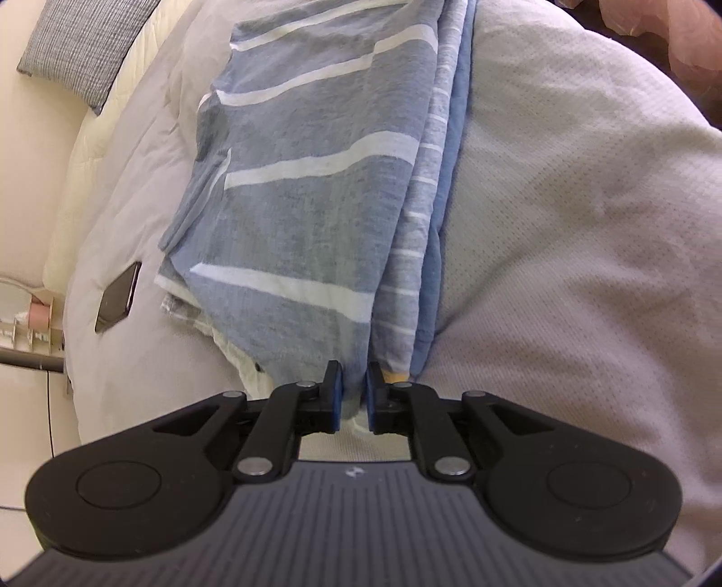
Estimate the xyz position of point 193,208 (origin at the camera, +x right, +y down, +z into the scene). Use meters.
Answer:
(-0.144, -0.072, 0.270)

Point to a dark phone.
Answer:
[118,297]

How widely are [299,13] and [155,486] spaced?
33.7 cm

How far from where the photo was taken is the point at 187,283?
10.35 inches

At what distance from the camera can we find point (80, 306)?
19.51 inches

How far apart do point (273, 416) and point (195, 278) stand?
0.205 meters

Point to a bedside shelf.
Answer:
[26,324]

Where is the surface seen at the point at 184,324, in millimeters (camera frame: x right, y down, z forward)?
(-169, 35, 301)

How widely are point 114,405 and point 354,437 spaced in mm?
401

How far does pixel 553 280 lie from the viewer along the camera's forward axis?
5.08 inches

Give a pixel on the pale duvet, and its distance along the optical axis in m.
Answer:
(564, 226), 0.130 m

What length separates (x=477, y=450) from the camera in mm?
76

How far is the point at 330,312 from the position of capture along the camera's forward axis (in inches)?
6.95

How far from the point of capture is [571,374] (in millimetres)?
115

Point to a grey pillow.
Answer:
(85, 45)

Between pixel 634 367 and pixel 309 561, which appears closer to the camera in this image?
pixel 309 561

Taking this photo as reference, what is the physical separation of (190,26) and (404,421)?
2.307ft

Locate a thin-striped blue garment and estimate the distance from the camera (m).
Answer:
(419,226), 0.152 m

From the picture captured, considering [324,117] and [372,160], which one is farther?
[324,117]

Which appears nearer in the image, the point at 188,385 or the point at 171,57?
the point at 188,385

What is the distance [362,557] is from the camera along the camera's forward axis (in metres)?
0.039

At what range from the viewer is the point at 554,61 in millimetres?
126
